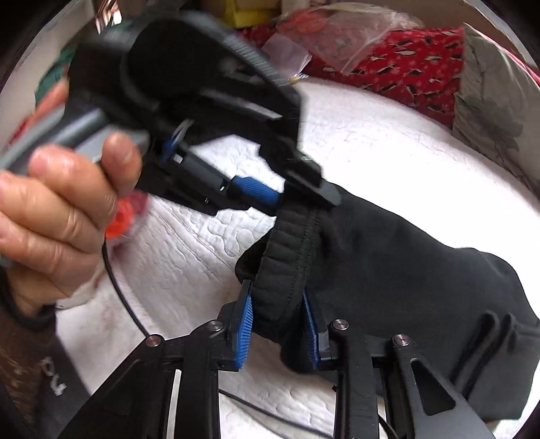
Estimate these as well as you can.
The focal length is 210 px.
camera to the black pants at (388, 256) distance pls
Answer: ~14.9 cm
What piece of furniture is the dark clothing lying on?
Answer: Bed
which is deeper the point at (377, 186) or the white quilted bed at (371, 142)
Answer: the white quilted bed at (371, 142)
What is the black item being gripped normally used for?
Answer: It is a piece of clothing, so it is normally used for wearing.
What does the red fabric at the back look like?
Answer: It is red with a scattered pattern of small, light marks.
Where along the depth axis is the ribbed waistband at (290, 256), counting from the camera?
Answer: ~11.4 cm
